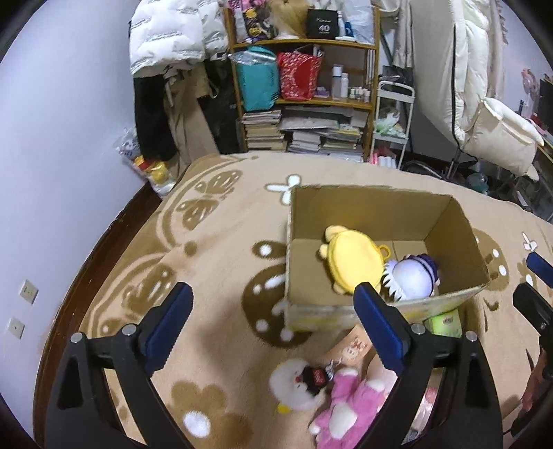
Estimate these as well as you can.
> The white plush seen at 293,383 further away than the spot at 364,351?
no
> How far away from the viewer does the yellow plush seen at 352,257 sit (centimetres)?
25.0
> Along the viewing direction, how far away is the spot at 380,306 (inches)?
3.3
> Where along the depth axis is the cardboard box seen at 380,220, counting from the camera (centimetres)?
27.8
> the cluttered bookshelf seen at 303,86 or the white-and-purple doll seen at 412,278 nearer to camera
white-and-purple doll
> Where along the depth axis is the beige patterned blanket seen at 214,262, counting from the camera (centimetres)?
31.0
